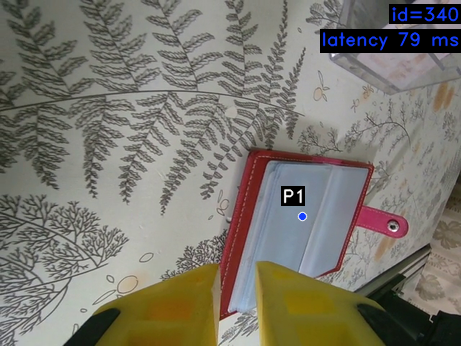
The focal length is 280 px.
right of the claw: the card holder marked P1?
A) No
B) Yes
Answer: B) Yes
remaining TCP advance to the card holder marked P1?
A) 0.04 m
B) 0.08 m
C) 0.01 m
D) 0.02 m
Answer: B) 0.08 m
